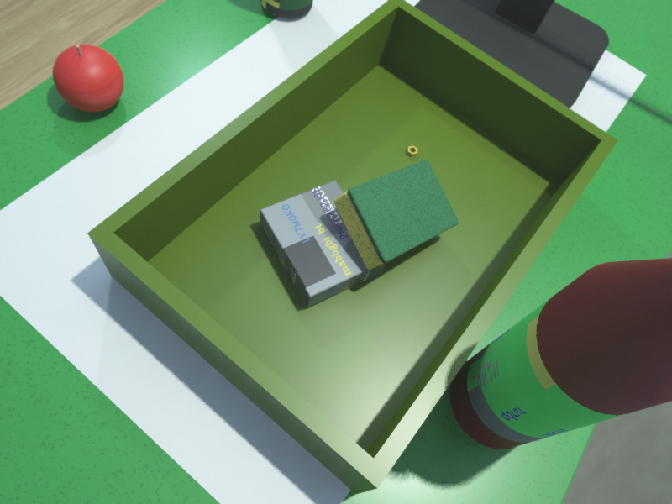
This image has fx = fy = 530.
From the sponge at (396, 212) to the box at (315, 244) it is 7.2 centimetres.
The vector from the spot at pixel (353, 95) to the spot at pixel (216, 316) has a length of 28.1 centimetres.
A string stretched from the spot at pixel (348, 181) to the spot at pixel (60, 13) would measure 153.9 centimetres.
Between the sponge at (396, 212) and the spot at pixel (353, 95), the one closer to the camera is the sponge at (396, 212).
